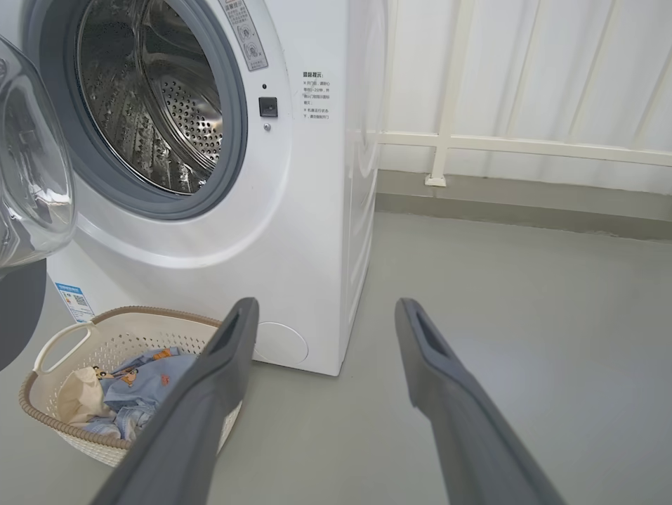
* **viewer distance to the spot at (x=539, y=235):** 111 centimeters
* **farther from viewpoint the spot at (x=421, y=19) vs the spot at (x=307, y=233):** the spot at (x=421, y=19)
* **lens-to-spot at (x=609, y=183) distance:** 127 centimeters
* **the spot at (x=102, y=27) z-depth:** 53 centimeters
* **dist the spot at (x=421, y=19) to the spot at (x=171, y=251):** 99 centimeters
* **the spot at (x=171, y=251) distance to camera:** 54 centimeters
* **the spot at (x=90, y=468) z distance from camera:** 48 centimeters
